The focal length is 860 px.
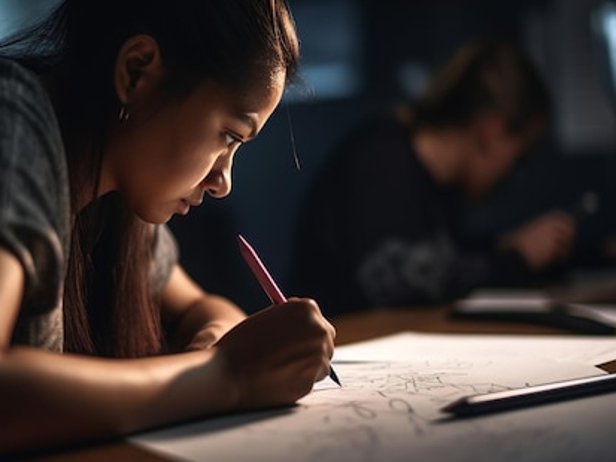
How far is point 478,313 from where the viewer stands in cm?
128

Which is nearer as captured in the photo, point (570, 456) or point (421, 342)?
point (570, 456)

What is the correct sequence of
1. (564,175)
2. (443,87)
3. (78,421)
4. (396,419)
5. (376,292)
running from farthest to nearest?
(564,175) > (443,87) > (376,292) > (396,419) > (78,421)

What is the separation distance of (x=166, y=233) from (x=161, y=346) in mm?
189

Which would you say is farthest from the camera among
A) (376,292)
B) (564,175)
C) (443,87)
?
(564,175)

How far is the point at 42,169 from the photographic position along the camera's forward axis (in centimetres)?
55

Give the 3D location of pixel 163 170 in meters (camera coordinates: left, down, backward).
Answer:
(0.12, -0.05, -0.71)

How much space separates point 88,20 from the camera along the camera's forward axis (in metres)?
0.70

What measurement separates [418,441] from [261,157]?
3.01 m

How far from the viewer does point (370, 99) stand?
331 centimetres

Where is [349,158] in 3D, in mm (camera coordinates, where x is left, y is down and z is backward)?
(-94, -164, -1955)

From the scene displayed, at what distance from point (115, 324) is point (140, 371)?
0.36 m

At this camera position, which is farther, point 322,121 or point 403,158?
point 322,121

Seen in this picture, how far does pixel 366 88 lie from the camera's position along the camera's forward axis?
10.9ft

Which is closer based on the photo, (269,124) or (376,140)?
(376,140)

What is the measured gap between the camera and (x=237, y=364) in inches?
23.4

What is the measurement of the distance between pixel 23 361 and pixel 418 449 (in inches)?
9.1

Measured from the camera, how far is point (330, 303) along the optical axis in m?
1.88

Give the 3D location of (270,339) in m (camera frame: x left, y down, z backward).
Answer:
(0.03, 0.08, -0.61)

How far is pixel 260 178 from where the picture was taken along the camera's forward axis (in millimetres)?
3489

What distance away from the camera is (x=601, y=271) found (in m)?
2.18

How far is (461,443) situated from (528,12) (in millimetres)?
2716

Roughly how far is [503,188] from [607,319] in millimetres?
1762
